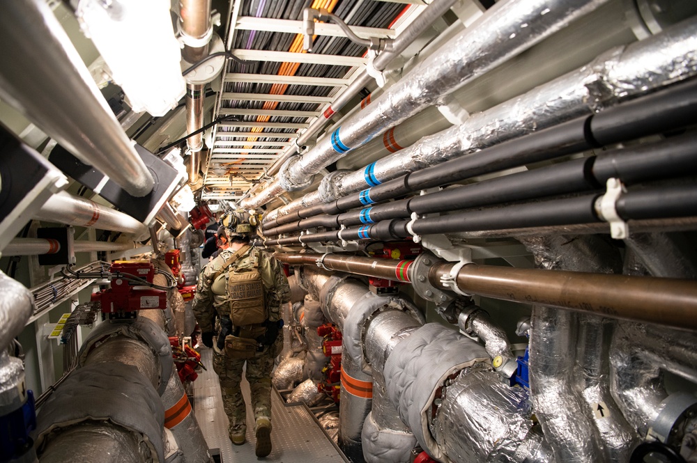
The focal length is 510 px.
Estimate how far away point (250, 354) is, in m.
4.194
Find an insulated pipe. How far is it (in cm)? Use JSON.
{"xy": [88, 215], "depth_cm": 204.4}
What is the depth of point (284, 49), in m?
2.341
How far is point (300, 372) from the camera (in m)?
5.316
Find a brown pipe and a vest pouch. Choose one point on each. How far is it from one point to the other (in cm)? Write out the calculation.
Brown pipe: at (354, 264), depth ≈ 334.7 cm
Vest pouch: at (246, 297), depth ≈ 405.2 cm
Offset in the image plane ≈ 90.5 cm
Depth offset = 405.2 − 334.7 = 70.5 cm
Straight-line distance = √(offset in the image plane² + depth offset²) = √(90.5² + 70.5²) = 114.7 cm
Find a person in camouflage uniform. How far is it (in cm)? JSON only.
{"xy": [263, 355], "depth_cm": 432.8}
